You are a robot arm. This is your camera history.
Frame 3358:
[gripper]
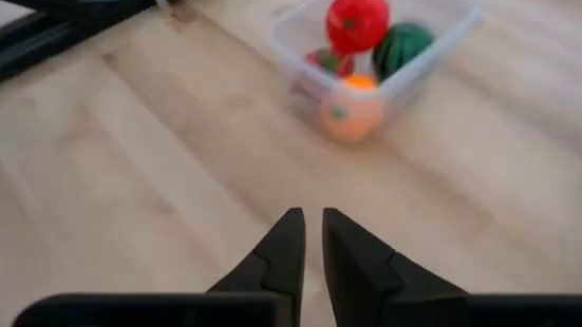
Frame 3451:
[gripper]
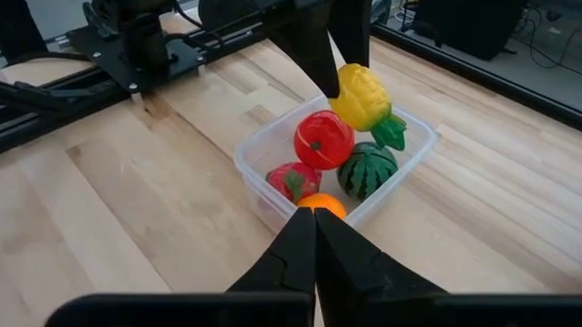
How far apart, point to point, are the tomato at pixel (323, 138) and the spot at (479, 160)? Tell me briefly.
I get 9.1 inches.

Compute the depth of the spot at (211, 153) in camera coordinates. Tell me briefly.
Depth: 16.1 inches.

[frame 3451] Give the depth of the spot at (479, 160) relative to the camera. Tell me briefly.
It's roughly 16.8 inches from the lens.

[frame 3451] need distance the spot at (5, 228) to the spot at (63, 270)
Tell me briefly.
Around 3.3 inches, point to point.

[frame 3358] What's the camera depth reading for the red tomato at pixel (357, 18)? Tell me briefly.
Its depth is about 11.8 inches.

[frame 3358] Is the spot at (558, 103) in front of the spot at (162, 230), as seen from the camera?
no

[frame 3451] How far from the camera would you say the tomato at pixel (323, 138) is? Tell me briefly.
Maybe 12.5 inches.

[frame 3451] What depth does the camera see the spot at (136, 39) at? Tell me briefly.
17.6 inches or so.

